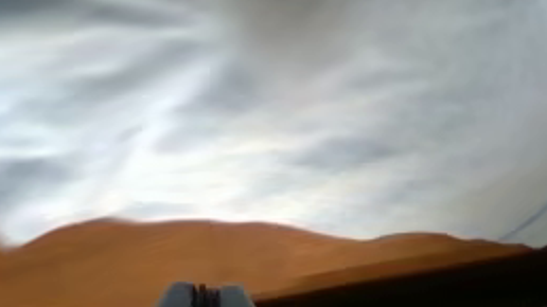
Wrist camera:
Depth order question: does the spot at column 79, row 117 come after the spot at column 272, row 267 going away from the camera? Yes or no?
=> No
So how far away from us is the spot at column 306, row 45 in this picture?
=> Approximately 15 centimetres
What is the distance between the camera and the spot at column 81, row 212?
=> Approximately 22 centimetres
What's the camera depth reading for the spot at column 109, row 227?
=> Approximately 23 centimetres
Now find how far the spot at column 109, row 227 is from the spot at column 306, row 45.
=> Approximately 11 centimetres
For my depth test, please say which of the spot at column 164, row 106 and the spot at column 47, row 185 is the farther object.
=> The spot at column 47, row 185
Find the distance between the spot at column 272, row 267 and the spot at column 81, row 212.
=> Approximately 8 centimetres
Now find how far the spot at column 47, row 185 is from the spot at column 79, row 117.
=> Approximately 4 centimetres
